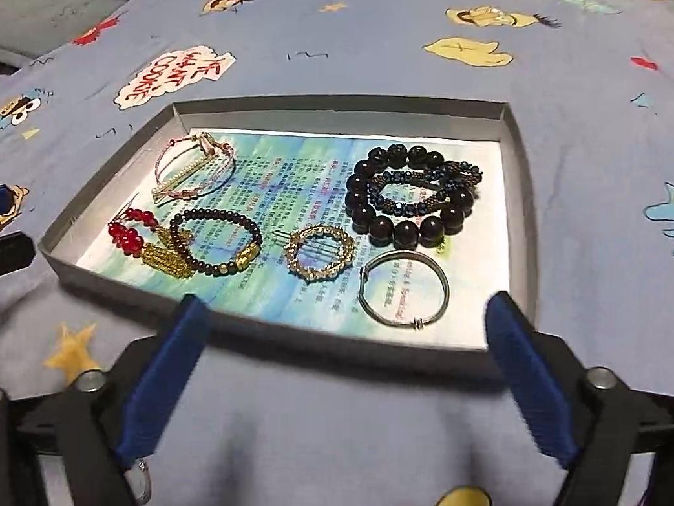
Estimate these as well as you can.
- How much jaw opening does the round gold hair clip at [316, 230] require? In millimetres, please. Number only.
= 40
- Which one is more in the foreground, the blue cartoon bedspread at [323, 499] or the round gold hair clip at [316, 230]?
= blue cartoon bedspread
